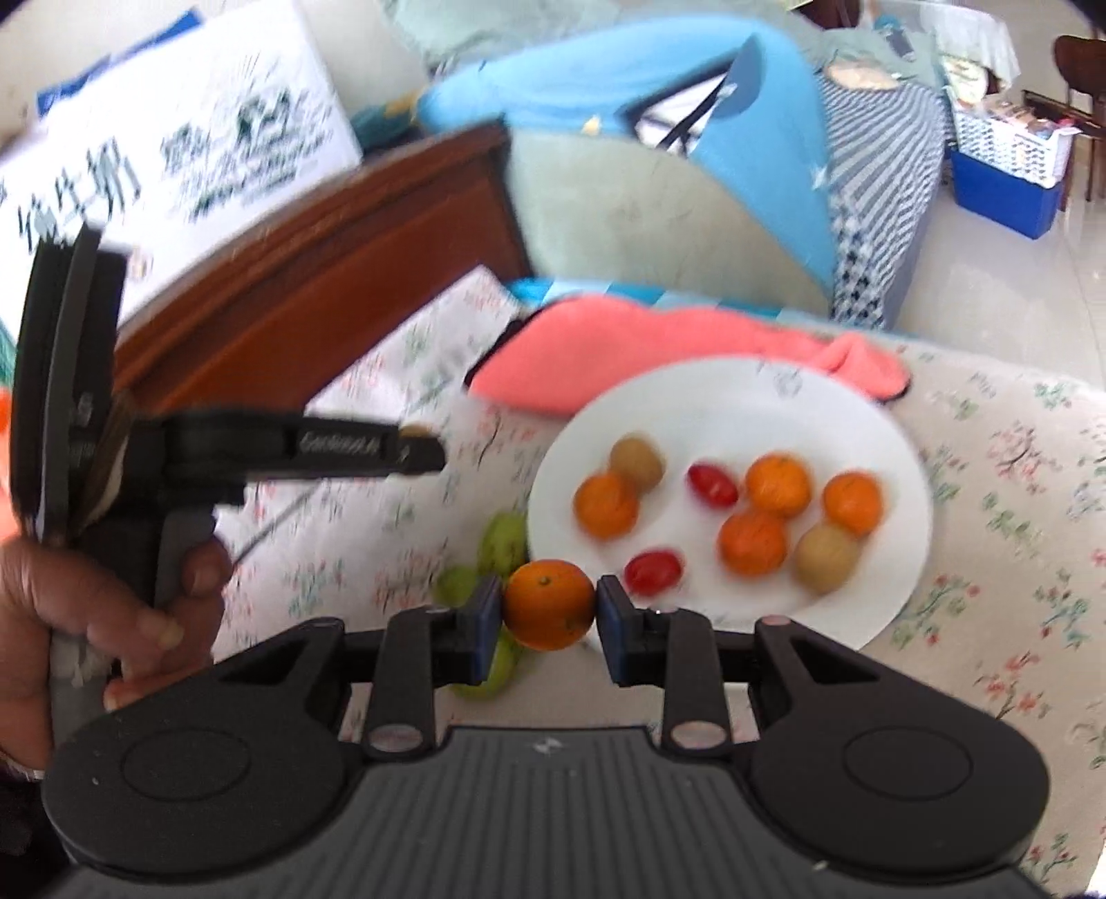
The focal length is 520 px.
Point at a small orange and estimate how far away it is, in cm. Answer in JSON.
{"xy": [548, 604], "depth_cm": 12.8}
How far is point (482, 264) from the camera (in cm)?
48.9
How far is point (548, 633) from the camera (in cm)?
12.8
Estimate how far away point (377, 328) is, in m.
0.422
